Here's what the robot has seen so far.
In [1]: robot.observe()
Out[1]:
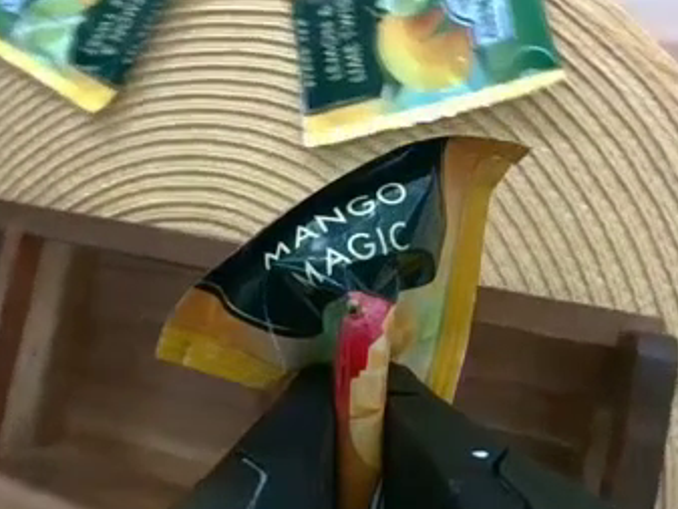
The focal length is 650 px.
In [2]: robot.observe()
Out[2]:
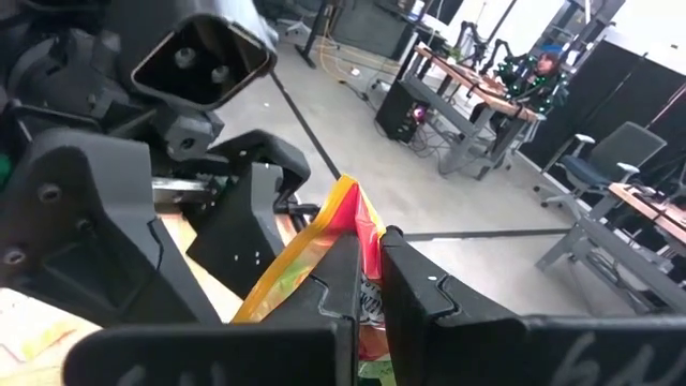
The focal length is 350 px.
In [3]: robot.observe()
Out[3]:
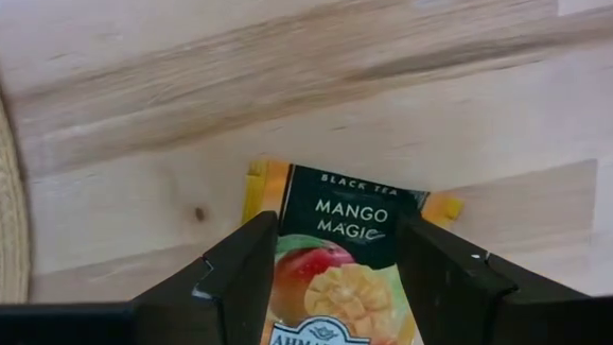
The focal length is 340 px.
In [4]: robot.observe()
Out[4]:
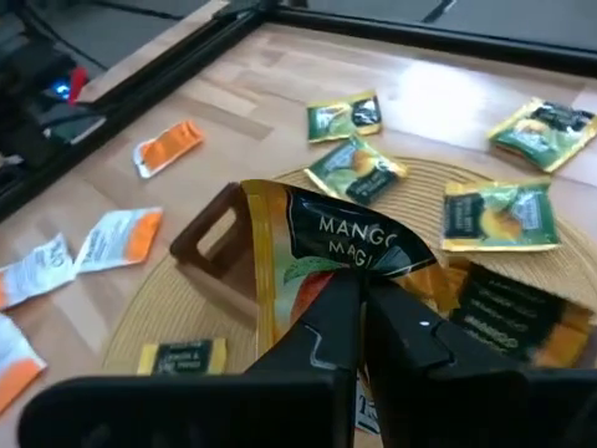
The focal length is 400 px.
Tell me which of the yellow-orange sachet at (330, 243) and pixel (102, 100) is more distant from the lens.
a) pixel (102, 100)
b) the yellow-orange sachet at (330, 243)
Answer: a
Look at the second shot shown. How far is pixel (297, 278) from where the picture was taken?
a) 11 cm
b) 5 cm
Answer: a
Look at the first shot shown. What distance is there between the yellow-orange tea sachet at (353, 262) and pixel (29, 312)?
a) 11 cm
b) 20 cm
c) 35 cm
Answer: a
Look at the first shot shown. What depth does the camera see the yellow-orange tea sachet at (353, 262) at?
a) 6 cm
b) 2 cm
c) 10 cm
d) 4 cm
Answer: c
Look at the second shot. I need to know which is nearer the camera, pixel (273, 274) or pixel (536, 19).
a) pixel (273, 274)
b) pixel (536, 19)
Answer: a
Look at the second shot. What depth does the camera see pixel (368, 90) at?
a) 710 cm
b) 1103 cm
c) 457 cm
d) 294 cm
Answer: c
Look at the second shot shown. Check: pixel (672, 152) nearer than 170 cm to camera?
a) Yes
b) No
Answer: b
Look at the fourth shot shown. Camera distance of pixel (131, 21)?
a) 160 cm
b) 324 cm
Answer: b
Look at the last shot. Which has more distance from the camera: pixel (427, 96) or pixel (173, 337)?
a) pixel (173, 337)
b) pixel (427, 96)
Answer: b
